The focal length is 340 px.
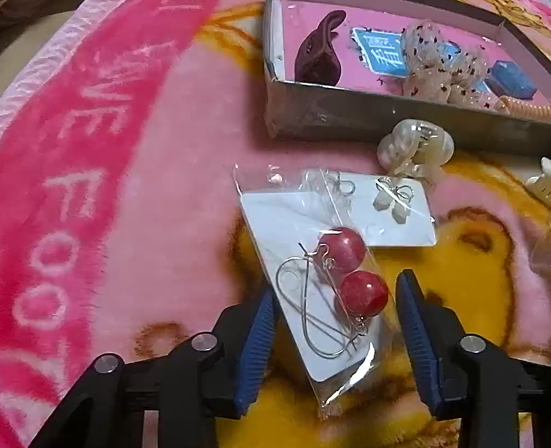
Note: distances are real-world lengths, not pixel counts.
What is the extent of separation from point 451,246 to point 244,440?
5.36 inches

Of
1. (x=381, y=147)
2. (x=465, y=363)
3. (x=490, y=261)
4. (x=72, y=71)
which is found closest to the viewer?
(x=465, y=363)

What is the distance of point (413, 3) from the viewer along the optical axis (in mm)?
300

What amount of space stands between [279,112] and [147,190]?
0.080 m

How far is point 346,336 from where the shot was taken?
0.106 m

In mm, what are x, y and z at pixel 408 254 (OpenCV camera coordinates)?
(64, 15, 154)

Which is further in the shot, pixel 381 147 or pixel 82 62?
pixel 82 62

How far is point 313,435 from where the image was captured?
0.371 ft

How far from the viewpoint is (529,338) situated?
0.419 ft

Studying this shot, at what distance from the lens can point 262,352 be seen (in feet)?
0.280

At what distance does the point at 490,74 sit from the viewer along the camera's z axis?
24.5cm

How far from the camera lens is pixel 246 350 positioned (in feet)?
0.255

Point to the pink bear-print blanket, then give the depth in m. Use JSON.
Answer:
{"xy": [130, 190], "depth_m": 0.163}

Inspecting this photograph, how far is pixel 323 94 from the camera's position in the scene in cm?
16.2

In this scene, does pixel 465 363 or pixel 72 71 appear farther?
pixel 72 71

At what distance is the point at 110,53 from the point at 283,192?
8.79 inches

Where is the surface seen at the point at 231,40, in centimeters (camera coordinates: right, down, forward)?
(-4.2, -15.0, 24.9)
